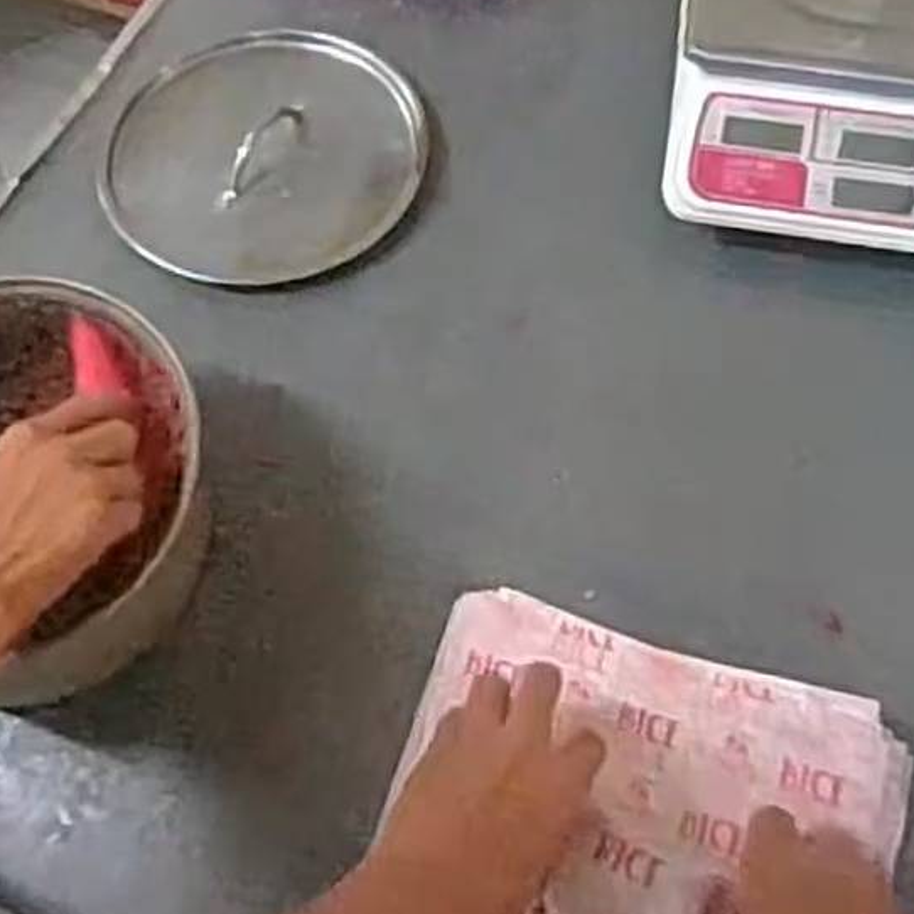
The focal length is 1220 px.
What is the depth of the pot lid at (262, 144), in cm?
93.6
